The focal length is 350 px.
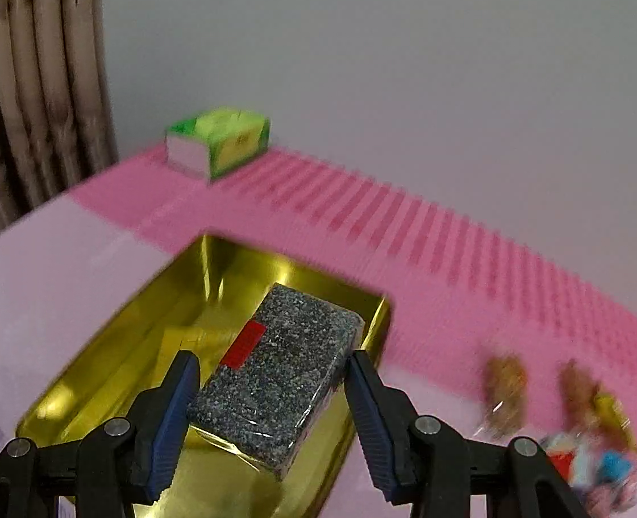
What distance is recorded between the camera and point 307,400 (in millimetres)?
99

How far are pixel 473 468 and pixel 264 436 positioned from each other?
5.8cm

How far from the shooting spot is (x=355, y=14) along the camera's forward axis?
0.400 m

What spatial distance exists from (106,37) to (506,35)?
2.702 ft

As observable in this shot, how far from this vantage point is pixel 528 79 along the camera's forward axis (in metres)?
0.347

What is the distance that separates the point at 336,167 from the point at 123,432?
520mm

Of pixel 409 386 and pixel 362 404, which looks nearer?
pixel 362 404

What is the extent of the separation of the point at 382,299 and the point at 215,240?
0.150 m

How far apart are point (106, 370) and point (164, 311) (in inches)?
2.88

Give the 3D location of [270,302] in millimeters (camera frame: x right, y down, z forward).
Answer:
(-16, 15, 120)

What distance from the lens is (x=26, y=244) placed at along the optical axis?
12.26 inches

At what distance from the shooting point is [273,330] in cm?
11.3

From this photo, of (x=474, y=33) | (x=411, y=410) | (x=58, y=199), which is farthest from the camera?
(x=58, y=199)

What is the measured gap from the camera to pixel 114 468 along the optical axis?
55 mm

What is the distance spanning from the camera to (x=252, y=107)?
1.837 feet

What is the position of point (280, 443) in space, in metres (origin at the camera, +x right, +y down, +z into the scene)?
(-0.010, 0.053, 0.090)

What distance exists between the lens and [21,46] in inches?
17.70

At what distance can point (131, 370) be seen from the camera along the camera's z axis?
0.233m

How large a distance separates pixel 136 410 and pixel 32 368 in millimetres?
236

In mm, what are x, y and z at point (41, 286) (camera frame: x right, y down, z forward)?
(-278, 27, 273)

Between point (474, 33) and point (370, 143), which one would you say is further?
point (370, 143)

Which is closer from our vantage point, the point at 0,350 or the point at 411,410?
the point at 411,410

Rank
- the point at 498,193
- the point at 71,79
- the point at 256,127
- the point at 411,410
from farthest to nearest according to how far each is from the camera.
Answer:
the point at 71,79, the point at 256,127, the point at 498,193, the point at 411,410
